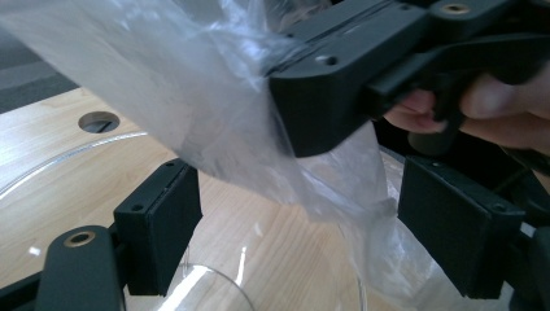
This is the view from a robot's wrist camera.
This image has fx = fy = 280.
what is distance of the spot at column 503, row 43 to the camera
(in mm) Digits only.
62
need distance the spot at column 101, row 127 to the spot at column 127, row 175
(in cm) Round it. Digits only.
10
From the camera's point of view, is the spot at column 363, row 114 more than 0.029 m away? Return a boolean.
True
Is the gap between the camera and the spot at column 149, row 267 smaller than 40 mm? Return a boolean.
False
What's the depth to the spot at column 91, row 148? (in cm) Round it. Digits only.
35
